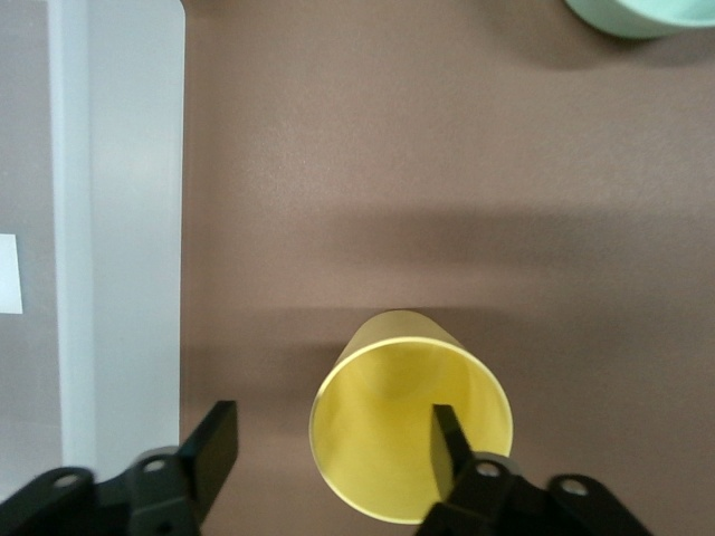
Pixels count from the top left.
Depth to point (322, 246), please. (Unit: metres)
roughly 0.234 m
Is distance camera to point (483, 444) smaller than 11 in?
yes
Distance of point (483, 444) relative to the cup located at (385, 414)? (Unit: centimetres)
roughly 6.5 cm
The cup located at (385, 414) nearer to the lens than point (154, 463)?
no
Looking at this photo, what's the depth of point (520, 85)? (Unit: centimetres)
roughly 21.8 cm
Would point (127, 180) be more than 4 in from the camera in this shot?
yes
